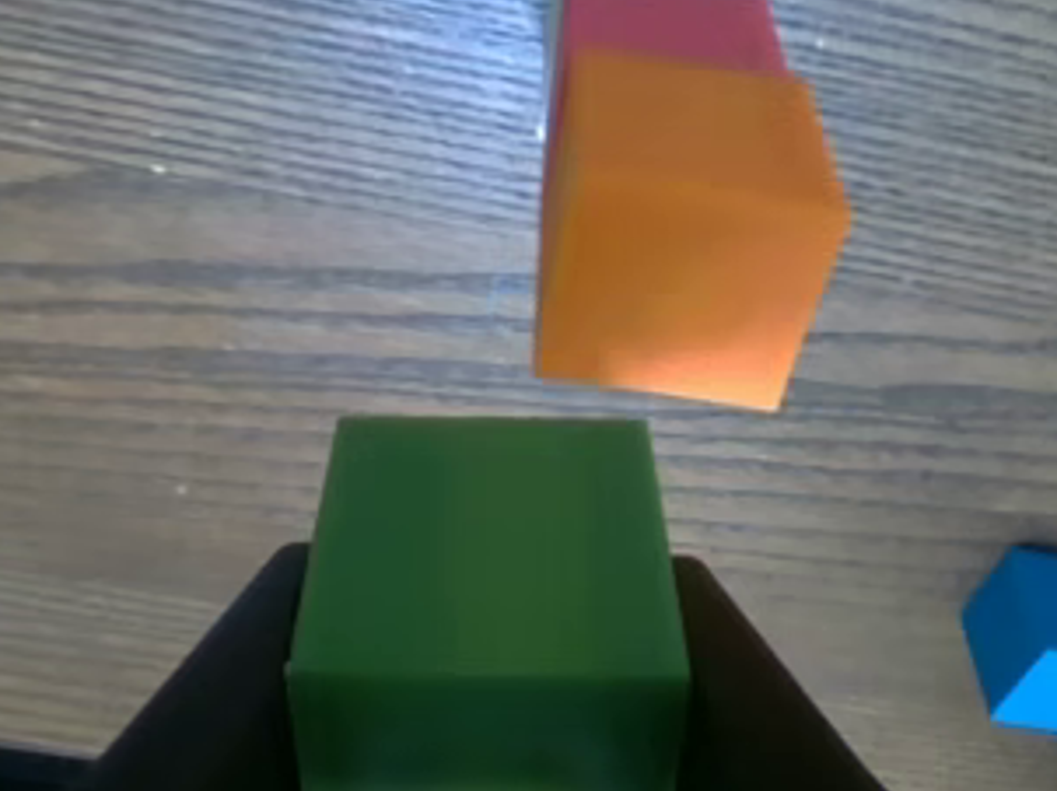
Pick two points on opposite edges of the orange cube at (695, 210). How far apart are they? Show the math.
True size ≈ 3.5 cm
Endpoints: (668, 395), (717, 70)
Apparent size = √((717 - 668)² + (395 - 70)²) = 329 px
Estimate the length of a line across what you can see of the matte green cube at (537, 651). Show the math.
True size ≈ 2.8 cm
Endpoints: (292, 651), (684, 651)
Apparent size = 684 - 292 = 392 px
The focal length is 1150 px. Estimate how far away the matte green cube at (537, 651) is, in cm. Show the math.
Distance from the camera = focal length × true size / apparent size = 1150 × 2.8 / 392 = 8.2 cm
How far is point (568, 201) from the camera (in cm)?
11.0
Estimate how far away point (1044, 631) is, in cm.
22.9
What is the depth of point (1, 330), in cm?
22.5
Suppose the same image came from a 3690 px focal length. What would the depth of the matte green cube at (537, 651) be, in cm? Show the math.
Distance from the camera = focal length × true size / apparent size = 3690 × 2.8 / 392 = 26.4 cm
